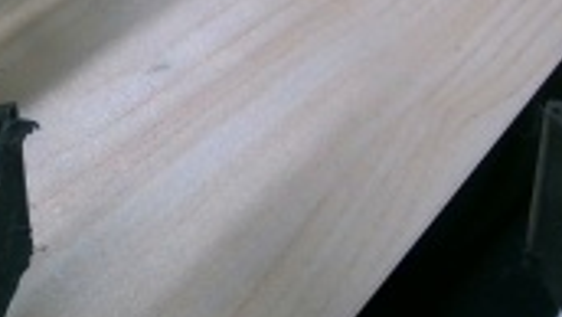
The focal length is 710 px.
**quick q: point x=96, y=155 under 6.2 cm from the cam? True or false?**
false

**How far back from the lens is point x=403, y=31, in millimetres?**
Roughly 160 mm from the viewpoint.

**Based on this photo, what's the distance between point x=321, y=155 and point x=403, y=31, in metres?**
They're about 0.040 m apart.

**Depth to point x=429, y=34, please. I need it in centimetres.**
Close to 16.2 cm.

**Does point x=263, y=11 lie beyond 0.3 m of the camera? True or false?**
false

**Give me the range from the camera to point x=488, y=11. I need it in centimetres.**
The camera is 17.1 cm from point x=488, y=11.

